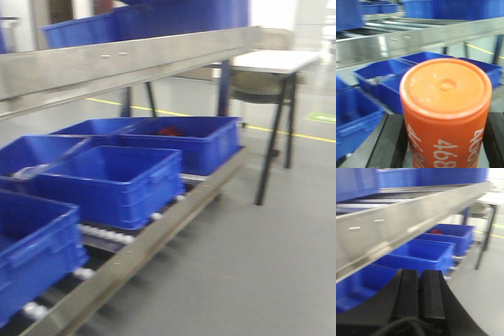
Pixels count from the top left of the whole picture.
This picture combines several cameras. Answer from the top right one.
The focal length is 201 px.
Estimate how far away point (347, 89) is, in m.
1.328
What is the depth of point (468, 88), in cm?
9.2
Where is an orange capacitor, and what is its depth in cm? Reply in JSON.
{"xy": [446, 115], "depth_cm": 8.0}
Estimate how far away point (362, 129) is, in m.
1.055
